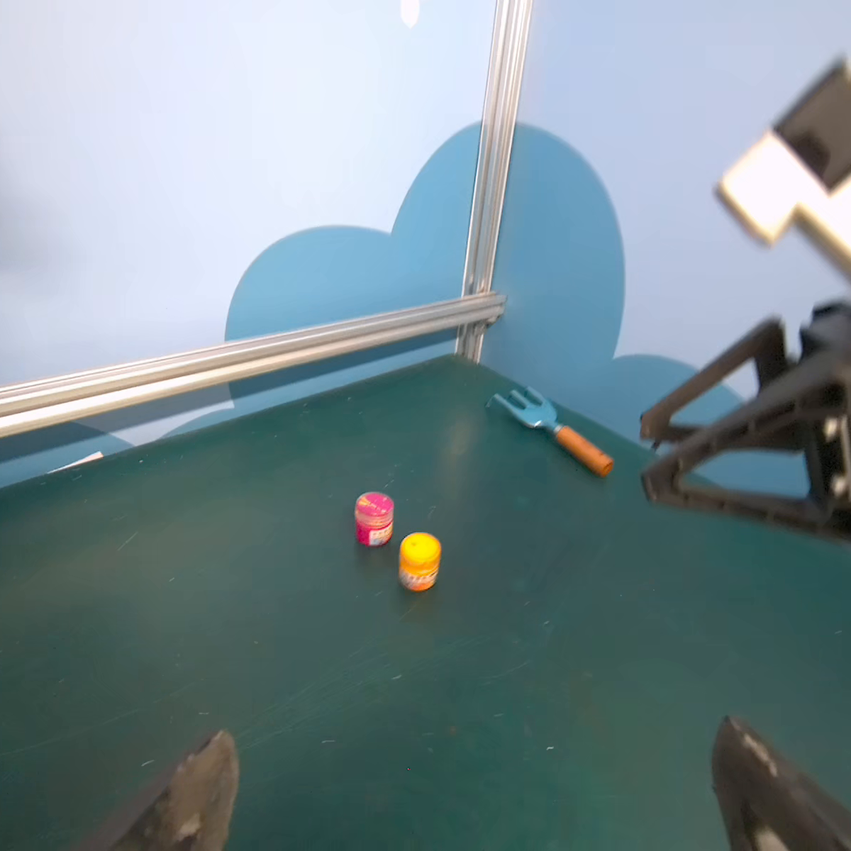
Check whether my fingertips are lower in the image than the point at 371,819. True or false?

False

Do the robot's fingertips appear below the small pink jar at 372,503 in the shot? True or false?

True

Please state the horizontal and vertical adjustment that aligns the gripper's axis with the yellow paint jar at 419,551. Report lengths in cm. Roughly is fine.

Left 4 cm and down 14 cm

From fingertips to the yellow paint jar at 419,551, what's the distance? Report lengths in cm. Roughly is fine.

29 cm

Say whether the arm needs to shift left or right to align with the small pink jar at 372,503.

Left

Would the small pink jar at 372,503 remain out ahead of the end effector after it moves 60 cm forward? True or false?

False

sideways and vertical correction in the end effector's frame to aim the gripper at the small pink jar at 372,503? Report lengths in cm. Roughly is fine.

Left 8 cm and down 13 cm

